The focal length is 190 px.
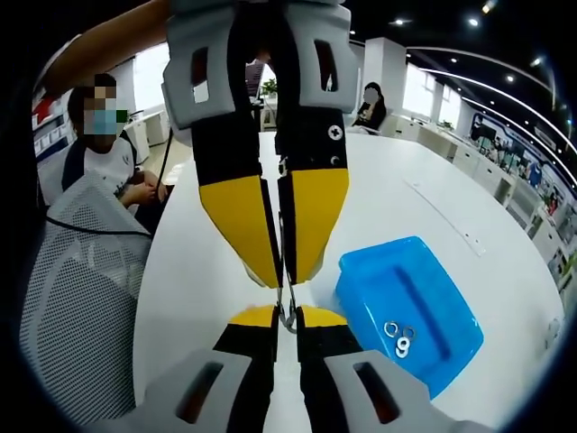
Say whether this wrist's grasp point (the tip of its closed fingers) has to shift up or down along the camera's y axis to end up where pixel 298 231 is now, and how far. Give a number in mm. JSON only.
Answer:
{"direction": "up", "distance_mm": 58}

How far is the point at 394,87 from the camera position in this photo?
312.5 cm

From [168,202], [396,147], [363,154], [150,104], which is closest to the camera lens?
[168,202]

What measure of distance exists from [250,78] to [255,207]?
36.08 inches

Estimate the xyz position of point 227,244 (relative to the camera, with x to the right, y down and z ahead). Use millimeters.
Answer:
(-87, 33, 254)

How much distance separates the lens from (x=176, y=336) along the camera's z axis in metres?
0.146

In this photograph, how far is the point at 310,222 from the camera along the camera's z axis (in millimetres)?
67

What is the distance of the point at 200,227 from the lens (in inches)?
10.85

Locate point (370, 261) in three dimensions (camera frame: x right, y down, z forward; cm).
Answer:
(8.9, 4.5, 19.6)

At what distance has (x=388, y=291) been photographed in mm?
200

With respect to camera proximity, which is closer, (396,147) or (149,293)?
(149,293)

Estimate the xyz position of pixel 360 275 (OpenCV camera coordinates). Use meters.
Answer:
(0.082, 0.064, 0.208)

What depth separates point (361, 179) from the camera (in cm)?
42.8

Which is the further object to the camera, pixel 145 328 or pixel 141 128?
pixel 141 128

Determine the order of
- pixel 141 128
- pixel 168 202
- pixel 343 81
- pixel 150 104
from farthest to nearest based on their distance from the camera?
1. pixel 150 104
2. pixel 141 128
3. pixel 168 202
4. pixel 343 81

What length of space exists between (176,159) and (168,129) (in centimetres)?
168.8

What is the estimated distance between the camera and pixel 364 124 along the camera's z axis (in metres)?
2.008

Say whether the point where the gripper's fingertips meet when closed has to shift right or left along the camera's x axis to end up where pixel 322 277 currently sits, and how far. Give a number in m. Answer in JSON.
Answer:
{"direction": "right", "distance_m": 0.034}

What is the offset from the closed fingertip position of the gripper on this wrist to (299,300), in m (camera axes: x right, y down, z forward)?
(0.006, 0.026, 0.070)

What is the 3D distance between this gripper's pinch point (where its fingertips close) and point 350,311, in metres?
0.078

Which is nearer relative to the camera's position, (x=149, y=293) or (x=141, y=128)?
(x=149, y=293)

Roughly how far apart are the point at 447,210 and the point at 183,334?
55.3 cm

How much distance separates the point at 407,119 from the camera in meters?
2.492

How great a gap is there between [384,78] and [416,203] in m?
4.421

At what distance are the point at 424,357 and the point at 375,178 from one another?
0.407m

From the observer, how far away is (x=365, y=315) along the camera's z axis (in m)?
0.141

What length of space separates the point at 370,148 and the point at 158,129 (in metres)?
4.182
